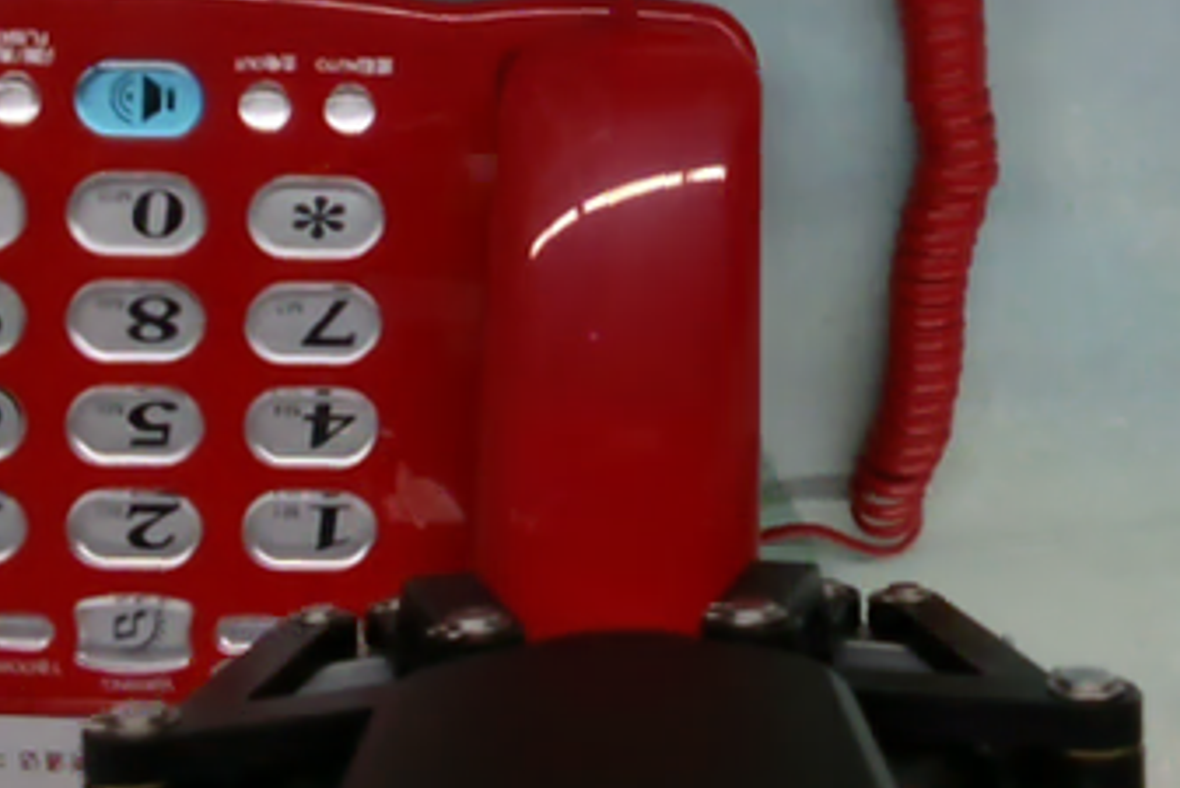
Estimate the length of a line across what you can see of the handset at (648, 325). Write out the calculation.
Real size ≈ 4.6 cm
Opposite edges: (488, 325), (758, 325)
Size in pixels = 758 - 488 = 270 px
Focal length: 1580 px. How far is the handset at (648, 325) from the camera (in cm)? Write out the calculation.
Distance from the camera = focal length * real size / size in pixels = 1580 * 4.6 / 270 = 26.9 cm
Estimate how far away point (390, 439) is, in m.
0.278
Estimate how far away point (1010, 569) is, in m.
0.335
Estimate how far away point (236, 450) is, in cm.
27.5
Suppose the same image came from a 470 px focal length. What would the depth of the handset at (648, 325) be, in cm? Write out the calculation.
Distance from the camera = focal length * real size / size in pixels = 470 * 4.6 / 270 = 8.0 cm
